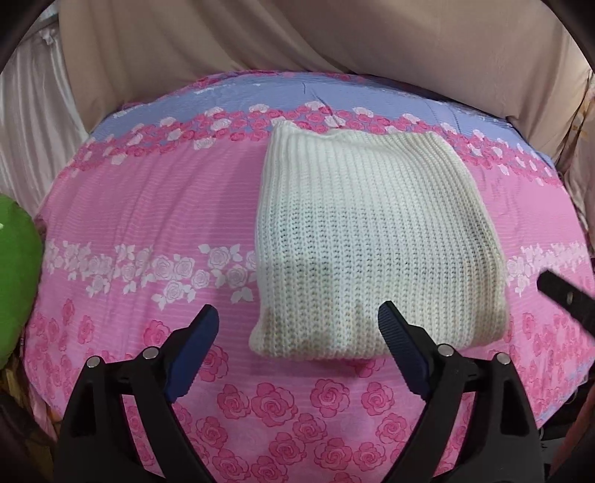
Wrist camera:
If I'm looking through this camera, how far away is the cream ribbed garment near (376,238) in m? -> Approx. 0.156 metres
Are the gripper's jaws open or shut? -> The gripper's jaws are open.
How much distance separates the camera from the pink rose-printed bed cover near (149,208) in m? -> Approx. 0.241 metres
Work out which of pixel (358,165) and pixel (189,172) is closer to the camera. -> Pixel (358,165)
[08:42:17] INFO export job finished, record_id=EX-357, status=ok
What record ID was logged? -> EX-357
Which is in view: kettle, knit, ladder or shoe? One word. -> Knit
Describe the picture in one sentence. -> A cream ribbed knit item lies on a pink rose-patterned cloth, with black gripper jaws in the foreground and beige fabric behind.
